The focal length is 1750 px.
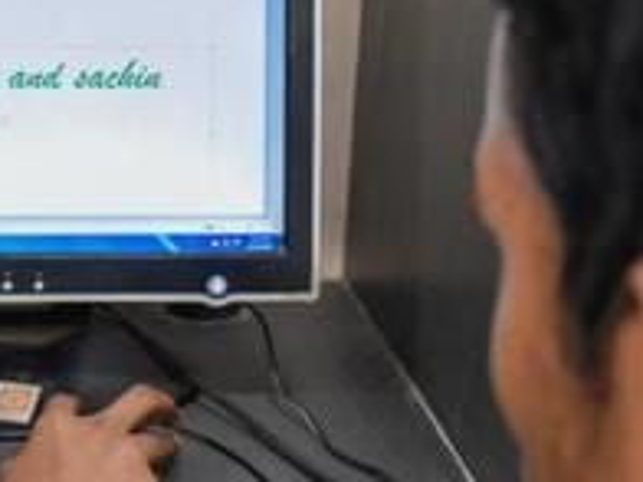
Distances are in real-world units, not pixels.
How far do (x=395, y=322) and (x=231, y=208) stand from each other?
204 mm

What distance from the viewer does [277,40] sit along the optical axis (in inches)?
47.7

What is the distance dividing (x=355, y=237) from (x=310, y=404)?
0.95 feet

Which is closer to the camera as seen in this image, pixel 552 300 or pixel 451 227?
pixel 552 300

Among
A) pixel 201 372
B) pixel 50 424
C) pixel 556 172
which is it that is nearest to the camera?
pixel 556 172

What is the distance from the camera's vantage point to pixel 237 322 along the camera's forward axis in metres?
1.40

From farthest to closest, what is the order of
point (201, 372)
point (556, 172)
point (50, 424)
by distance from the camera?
1. point (201, 372)
2. point (50, 424)
3. point (556, 172)

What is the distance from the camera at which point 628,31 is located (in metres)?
0.51

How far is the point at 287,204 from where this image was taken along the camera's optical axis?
1209 mm

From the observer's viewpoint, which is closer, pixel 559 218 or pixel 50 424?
pixel 559 218

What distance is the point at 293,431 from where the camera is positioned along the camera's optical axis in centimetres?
119

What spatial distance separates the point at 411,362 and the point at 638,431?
0.73m

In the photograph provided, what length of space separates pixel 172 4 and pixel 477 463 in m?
0.37

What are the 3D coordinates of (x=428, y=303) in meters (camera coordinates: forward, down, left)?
(1.24, 0.04, -0.07)

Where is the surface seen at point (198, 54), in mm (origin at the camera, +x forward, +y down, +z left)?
(1208, -128, 85)

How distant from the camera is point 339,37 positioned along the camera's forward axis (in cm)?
151

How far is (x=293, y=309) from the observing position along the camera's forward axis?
1.46 metres

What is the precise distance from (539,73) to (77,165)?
0.68 m

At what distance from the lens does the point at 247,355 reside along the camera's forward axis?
4.36 ft

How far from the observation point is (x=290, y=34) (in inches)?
47.5

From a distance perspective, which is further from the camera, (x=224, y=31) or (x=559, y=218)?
(x=224, y=31)

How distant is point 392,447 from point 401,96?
0.98ft

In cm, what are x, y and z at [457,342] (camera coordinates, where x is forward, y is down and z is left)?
(116, 7, -9)
